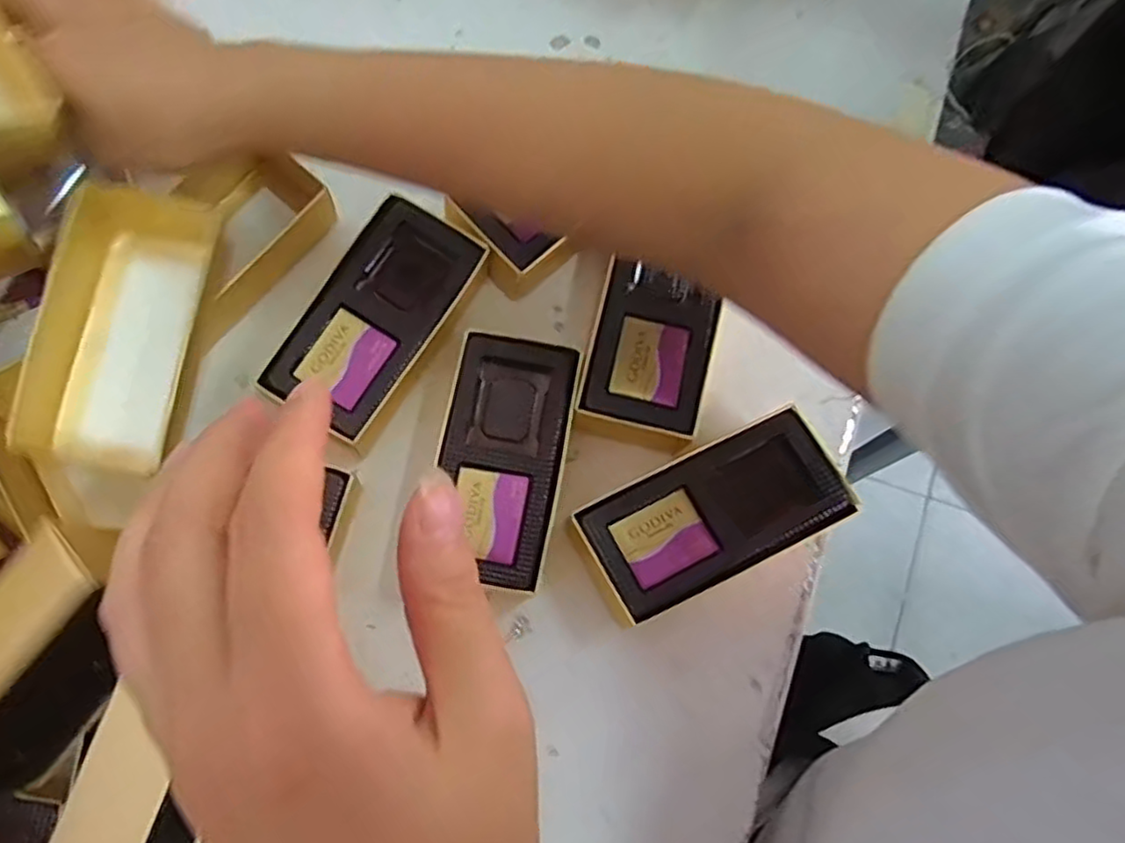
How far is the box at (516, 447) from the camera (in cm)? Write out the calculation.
Endpoints: (534, 341), (485, 584)
Physical size ≈ 11.6 cm
Size in pixels = √((534 − 485)² + (584 − 341)²) = 248 px
Focal length ≈ 670 px
Depth = focal length × physical size ÷ size in pixels = 670 × 11.6 ÷ 248 = 31.3 cm
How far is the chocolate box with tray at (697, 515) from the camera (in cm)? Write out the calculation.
Endpoints: (600, 574), (829, 457)
Physical size ≈ 11.8 cm
Size in pixels = √((829 − 600)² + (574 − 457)²) = 257 px
Depth = focal length × physical size ÷ size in pixels = 670 × 11.8 ÷ 257 = 30.8 cm
